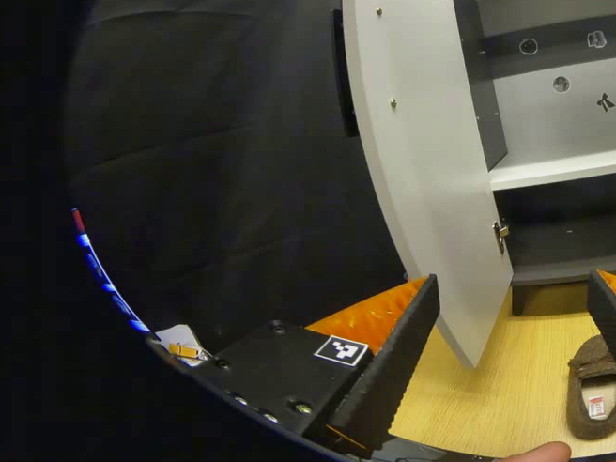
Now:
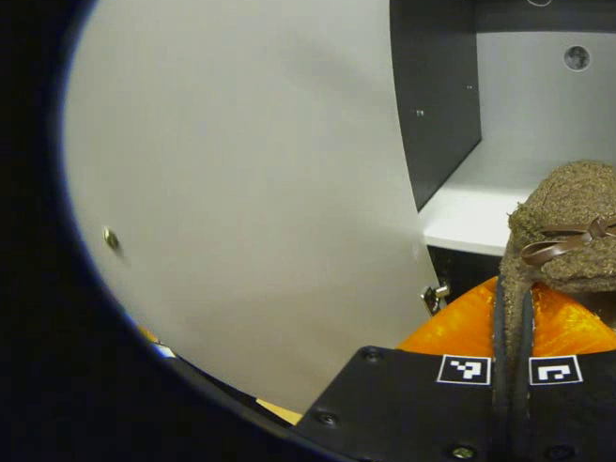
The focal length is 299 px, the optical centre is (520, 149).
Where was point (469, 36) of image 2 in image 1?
[489, 82]
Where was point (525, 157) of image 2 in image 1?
[541, 156]
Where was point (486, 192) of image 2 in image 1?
[522, 168]
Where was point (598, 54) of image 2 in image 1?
[574, 79]
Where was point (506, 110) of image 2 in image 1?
[521, 127]
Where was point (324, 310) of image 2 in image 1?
[447, 195]
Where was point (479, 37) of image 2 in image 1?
[495, 81]
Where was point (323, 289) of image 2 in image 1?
[448, 181]
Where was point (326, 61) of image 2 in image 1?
[445, 72]
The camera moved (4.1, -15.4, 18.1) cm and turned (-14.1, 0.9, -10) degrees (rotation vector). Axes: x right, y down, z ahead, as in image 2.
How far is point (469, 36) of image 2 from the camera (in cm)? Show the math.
In image 1: (489, 82)
Lens distortion: too large to triangulate
Depth ≈ 40.6 cm
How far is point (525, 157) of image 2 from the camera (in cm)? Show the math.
In image 1: (541, 156)
Lens distortion: small
Corrected for the turn = (541, 156) rotated by (14.1, -0.9, 10) degrees = (542, 85)
Parallax in y = 85 − 157 = -72 px
Pixels from centre = 85 − 149 = -64 px
Depth = (focal length × move down − pixels from centre × move ahead) / parallax = (299 × (-15.4) − (-64) × 18.1) / (-72) = (-4604.6 − (-1158.4)) / (-72) = -3446.2 / (-72) = 47.9 cm
